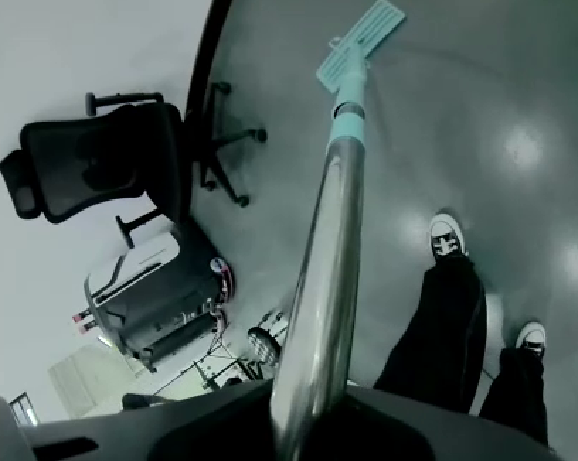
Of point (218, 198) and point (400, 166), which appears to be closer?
point (400, 166)

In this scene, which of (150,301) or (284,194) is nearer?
(284,194)

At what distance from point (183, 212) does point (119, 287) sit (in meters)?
1.010

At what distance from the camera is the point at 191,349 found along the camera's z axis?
8.015 feet

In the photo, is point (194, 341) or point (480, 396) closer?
point (480, 396)

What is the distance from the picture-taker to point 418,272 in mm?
714

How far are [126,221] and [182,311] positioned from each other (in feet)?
2.815

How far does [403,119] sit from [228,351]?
3.082m

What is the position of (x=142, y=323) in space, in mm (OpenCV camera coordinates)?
(-1103, 640, 1320)

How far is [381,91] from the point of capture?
635 millimetres

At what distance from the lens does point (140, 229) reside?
5.481 feet

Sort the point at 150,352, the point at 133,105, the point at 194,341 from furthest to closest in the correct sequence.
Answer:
the point at 194,341 > the point at 150,352 > the point at 133,105

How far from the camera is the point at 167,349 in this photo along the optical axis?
1.980 m

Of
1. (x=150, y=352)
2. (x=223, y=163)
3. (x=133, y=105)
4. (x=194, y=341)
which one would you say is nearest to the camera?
(x=133, y=105)

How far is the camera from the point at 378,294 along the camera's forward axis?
0.862m

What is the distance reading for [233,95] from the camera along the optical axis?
110.6 cm

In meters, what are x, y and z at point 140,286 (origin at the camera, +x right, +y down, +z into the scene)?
(-1.136, 0.383, 1.422)

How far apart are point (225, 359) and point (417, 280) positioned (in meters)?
2.740

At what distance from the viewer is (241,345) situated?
7.795ft

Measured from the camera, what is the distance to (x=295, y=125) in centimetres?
90.8

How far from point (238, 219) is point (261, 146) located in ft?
1.759

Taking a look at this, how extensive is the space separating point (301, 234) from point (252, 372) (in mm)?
2121

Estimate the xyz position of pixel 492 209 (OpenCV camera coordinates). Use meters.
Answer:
(0.600, -0.090, 0.496)
